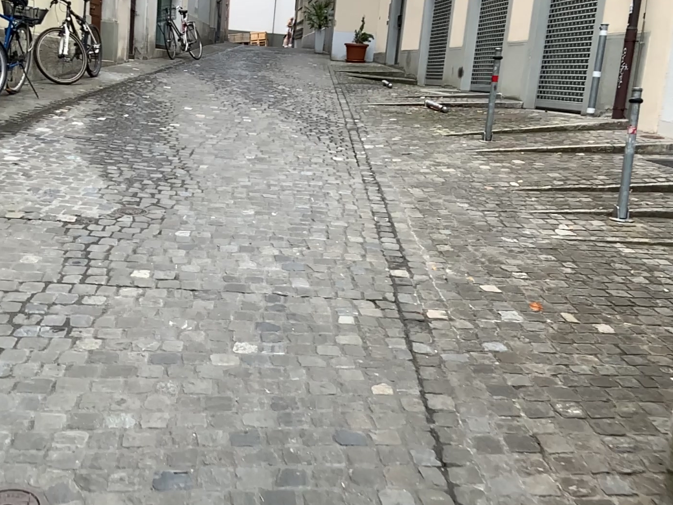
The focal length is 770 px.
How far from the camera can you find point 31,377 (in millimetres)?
2489

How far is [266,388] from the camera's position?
8.47 ft

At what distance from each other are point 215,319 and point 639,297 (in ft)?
6.74

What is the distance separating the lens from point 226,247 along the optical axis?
3.86m

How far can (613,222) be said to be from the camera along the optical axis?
5.11 m

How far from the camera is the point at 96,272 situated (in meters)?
3.38

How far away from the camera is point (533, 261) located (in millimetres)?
4156

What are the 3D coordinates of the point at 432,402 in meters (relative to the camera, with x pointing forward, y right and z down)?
(2.60, 0.32, 0.50)

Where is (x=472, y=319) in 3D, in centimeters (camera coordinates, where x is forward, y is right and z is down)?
(332, 57, 28)

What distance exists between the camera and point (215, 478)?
2104mm

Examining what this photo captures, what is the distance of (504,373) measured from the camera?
2.85 meters

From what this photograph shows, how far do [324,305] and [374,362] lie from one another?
0.53 metres

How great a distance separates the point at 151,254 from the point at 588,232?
268cm

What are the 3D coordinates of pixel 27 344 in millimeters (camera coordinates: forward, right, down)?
(2693, -1099, 330)

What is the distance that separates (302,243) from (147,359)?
4.92 feet

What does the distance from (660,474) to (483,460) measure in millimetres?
476

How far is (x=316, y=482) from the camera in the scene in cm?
213
